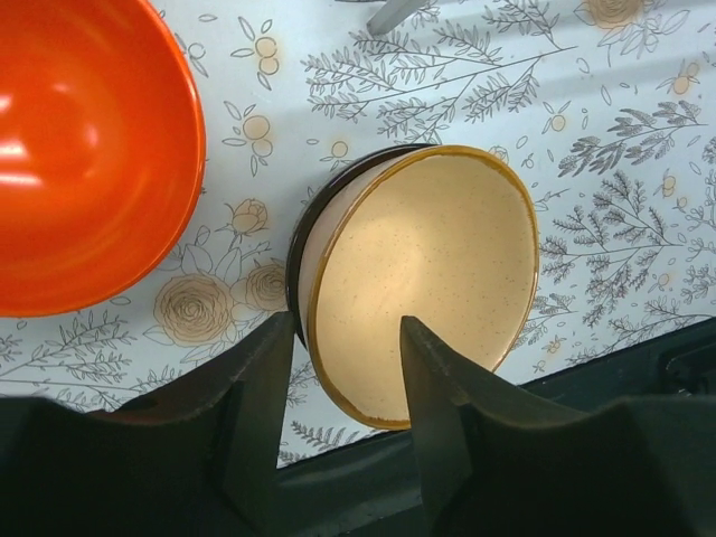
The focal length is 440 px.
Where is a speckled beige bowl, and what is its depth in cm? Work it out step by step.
Position in the image: (429, 235)
Edges: (309, 351), (531, 202)
Size in the image = √((531 − 309)² + (351 − 202)²) = 267 px
Real size ≈ 10.7 cm
Distance from the camera = focal length × real size / size in the image = 440 × 10.7 / 267 = 17.6 cm
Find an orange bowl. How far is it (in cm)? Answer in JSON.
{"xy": [103, 139], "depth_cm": 15.3}
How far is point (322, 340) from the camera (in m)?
0.164
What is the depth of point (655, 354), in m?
0.328
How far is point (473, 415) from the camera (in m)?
0.068
